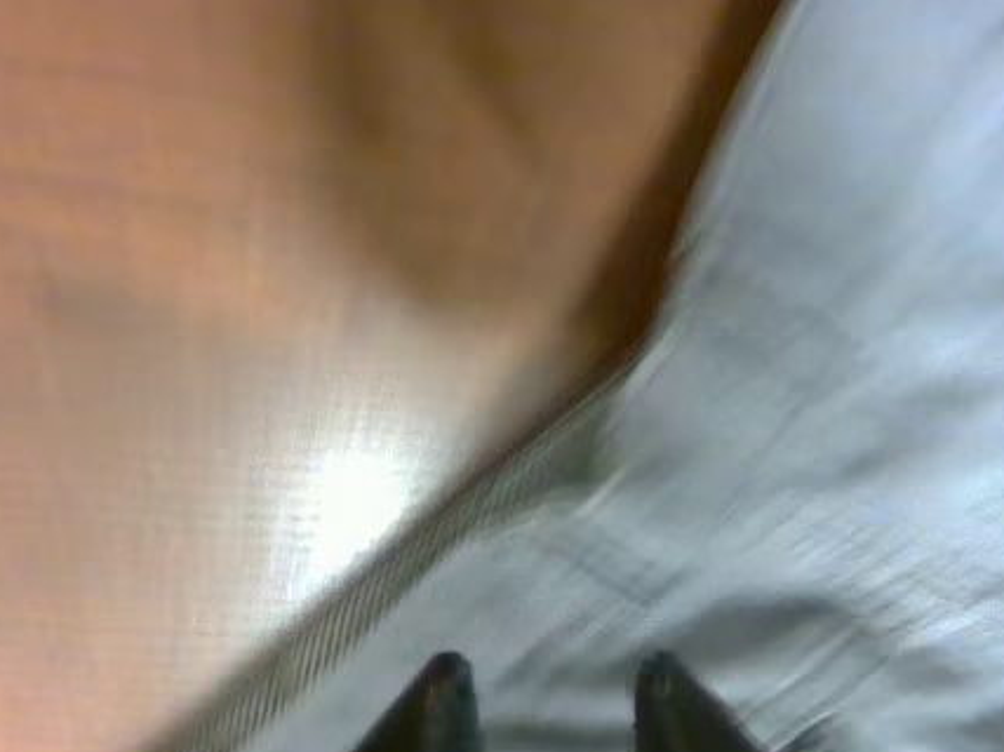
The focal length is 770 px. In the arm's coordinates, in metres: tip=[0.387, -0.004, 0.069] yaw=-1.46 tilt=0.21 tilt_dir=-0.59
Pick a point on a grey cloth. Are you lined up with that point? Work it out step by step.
Grey cloth: pixel (939, 515)
Going straight down, the gripper lands at: (502, 456)
Gap right in the image ≈ 0.113 m
Gap up in the image ≈ -0.021 m
Image right, in the arm's axes = (cos(yaw), sin(yaw)) = (cos(-1.46), sin(-1.46)) = (0.111, -0.994)
Image up, in the arm's axes = (-sin(yaw), cos(yaw)) = (0.994, 0.111)
Move = gap right * image right + gap up * image up = 0.113 * (0.111, -0.994) + (-0.021) * (0.994, 0.111) = (-0.008, -0.115) m
Target = tip + move = (0.387, -0.004) + (-0.008, -0.115) = (0.379, -0.119) m
Length of the move = sqrt((-0.008)^2 + (-0.115)^2) = 0.115 m
Lined up (within 0.02 m)? 0.115 >= 0.02, so no
